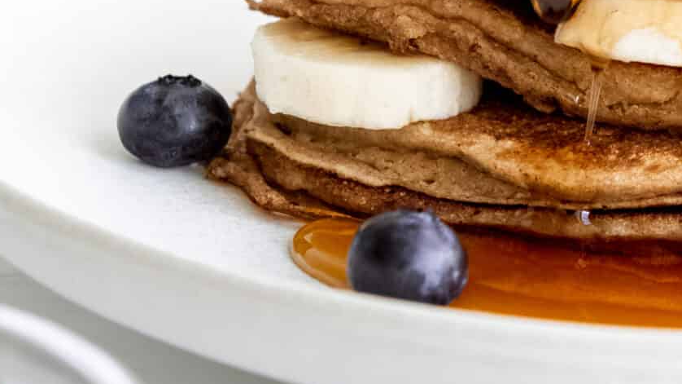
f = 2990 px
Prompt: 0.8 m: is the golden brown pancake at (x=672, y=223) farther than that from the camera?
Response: nope

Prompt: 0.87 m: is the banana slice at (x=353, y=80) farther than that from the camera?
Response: nope

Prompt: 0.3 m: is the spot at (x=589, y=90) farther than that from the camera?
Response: yep

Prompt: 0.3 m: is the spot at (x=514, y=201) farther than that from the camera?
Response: yep

